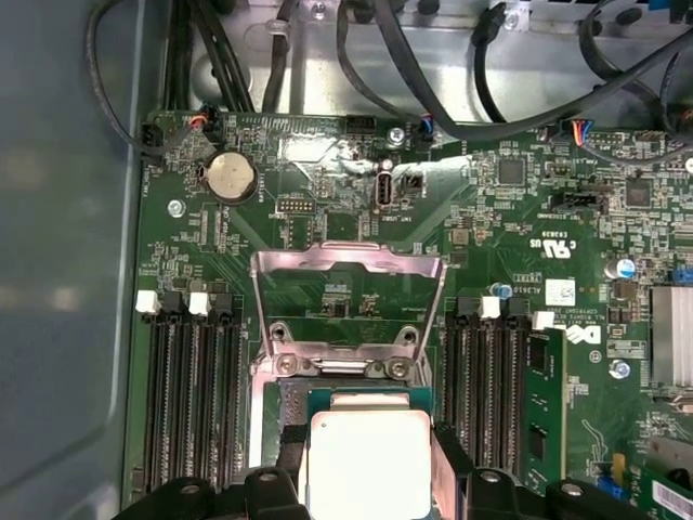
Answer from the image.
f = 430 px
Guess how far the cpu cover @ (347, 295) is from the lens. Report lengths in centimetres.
18.5 centimetres.

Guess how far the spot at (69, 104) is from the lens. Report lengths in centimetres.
14.0 centimetres.

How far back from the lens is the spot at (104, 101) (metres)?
0.151 metres.

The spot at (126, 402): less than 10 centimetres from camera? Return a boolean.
False

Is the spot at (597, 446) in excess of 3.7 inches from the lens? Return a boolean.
True

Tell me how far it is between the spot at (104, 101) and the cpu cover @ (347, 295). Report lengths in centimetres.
11.7 centimetres.

